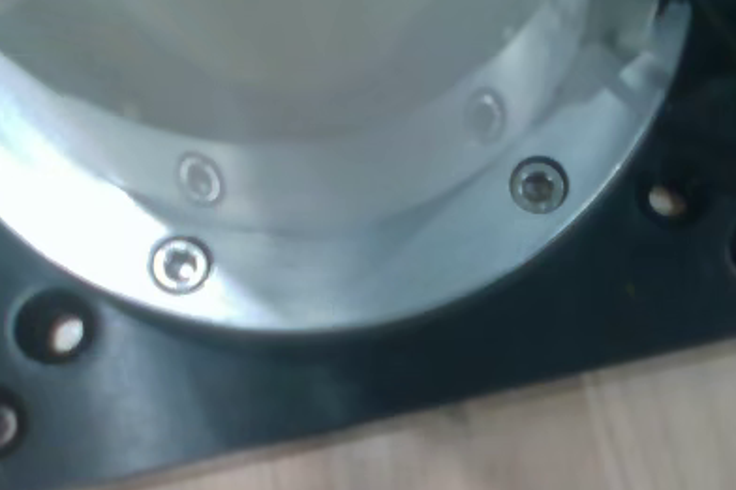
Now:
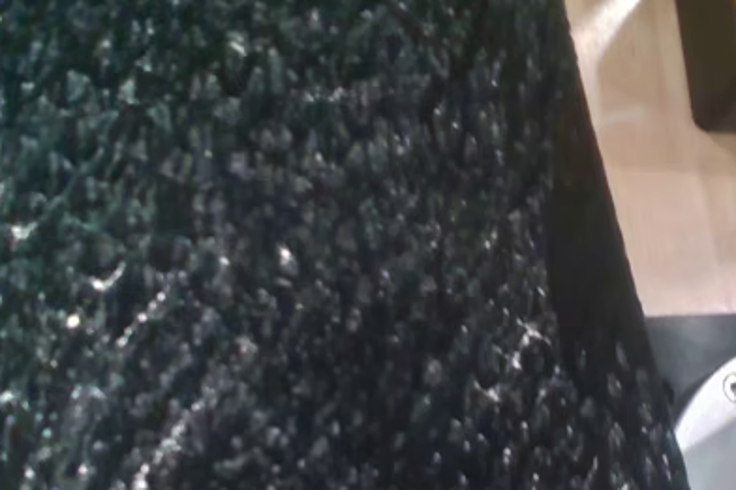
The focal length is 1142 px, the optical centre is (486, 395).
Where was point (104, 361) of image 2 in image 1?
out of view
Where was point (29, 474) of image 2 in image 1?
out of view
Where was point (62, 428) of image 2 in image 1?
out of view
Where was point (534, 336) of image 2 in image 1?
out of view
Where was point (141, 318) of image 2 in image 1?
out of view
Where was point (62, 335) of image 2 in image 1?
out of view
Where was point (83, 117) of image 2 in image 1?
out of view
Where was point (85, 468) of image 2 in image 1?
out of view
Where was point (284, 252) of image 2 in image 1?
out of view
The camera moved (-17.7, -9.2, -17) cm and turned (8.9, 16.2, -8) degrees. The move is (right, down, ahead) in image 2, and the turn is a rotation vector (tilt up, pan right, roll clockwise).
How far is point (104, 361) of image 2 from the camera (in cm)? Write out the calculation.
Same point in image 1: out of view, so can't triangulate
Depth by eye ≈ 20.4 cm
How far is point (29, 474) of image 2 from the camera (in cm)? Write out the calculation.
Same point in image 1: out of view, so can't triangulate
Depth by eye ≈ 19.4 cm
